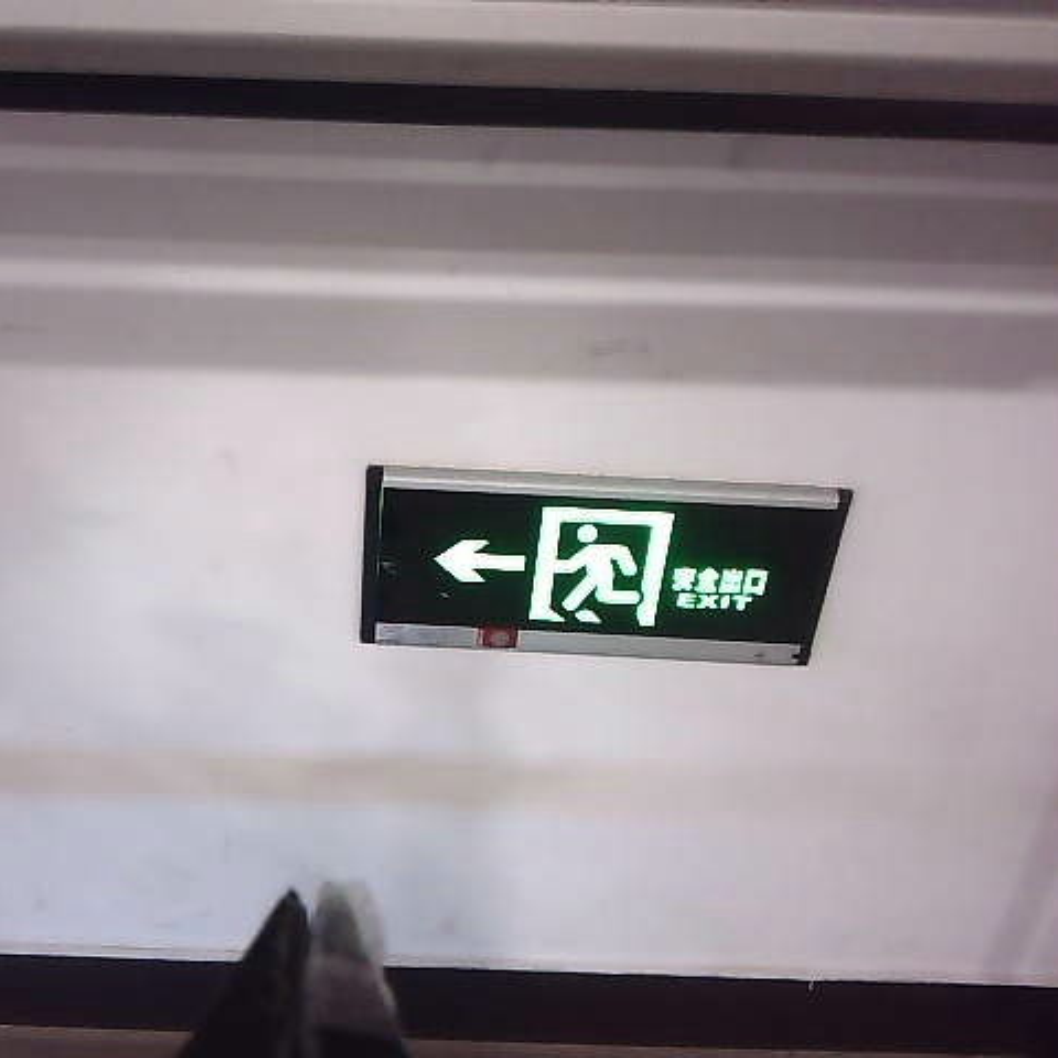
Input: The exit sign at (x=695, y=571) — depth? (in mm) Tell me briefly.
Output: The distance between the lens and the exit sign at (x=695, y=571) is 840 millimetres.
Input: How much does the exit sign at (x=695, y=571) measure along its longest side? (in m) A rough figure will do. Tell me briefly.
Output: The longest measurement of the exit sign at (x=695, y=571) is around 0.39 metres.
